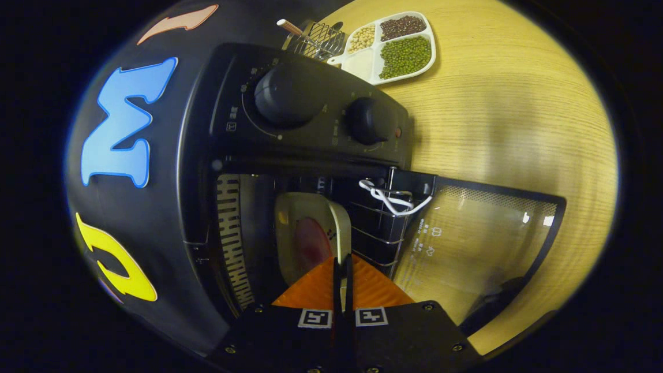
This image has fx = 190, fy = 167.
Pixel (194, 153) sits 2.6 inches from the camera.
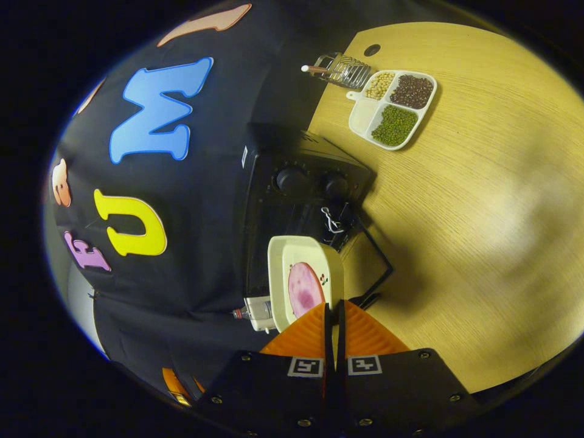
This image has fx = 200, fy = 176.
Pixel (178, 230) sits 24.7 inches from the camera.
